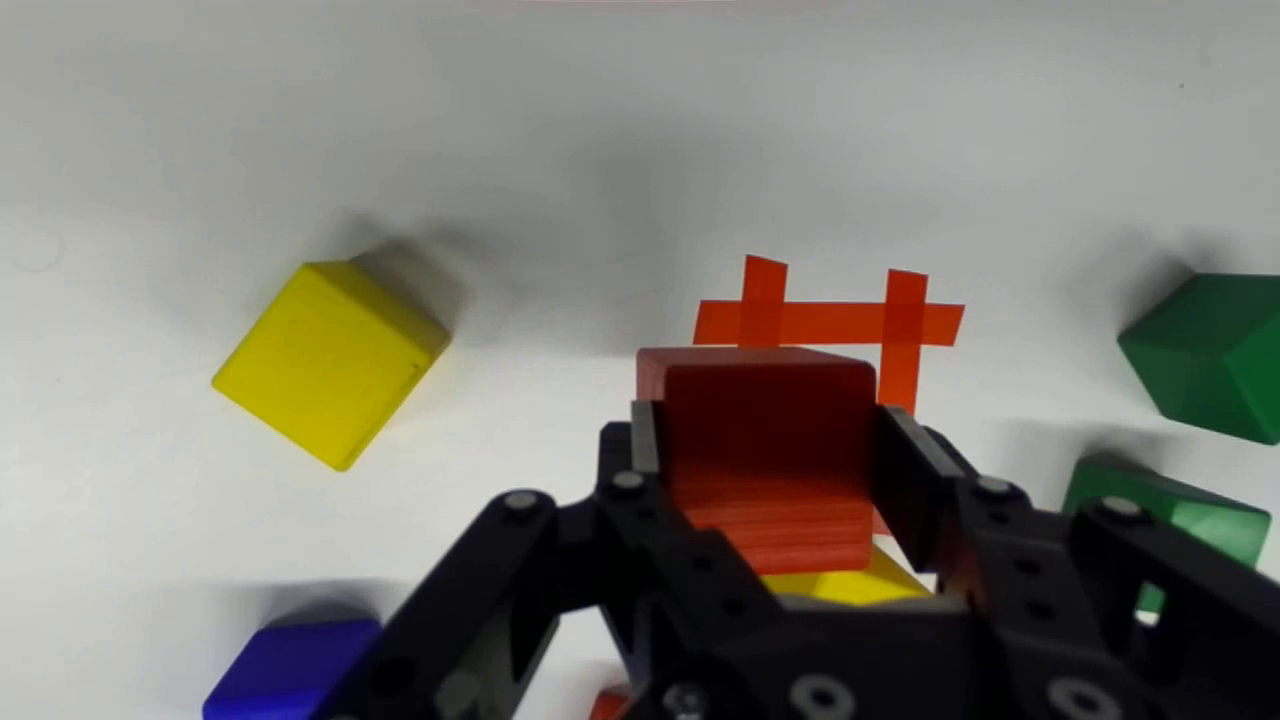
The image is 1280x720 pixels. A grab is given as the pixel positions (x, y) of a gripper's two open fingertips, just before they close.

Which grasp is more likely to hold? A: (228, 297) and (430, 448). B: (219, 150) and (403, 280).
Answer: A

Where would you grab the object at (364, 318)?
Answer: [[261, 292], [432, 415]]

